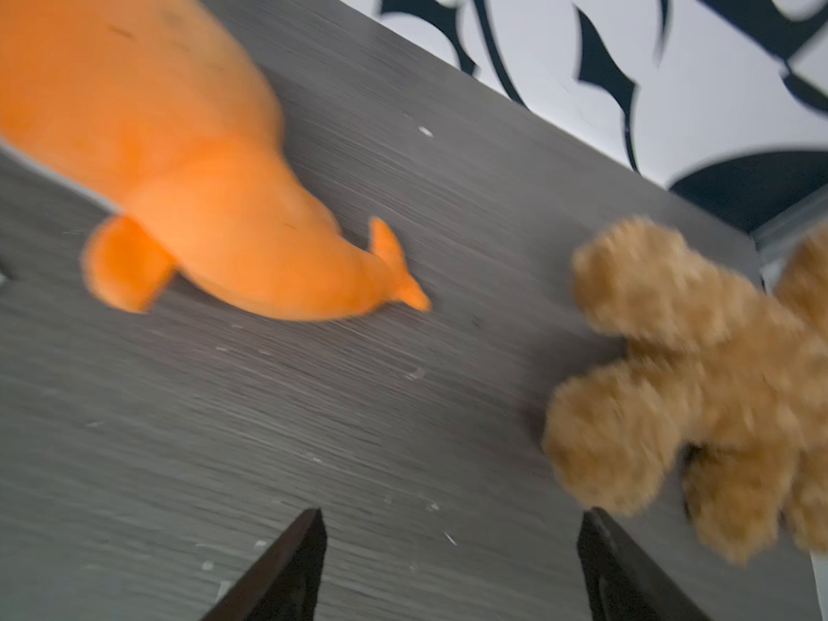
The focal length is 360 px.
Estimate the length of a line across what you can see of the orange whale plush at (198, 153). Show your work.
Actual size ≈ 13.4 cm
Edge pixels: (86, 246), (272, 93)
Size in the image = √((272 − 86)² + (246 − 93)²) = 241 px
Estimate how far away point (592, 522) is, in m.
0.09
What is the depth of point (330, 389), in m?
0.21
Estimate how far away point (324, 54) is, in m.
0.33
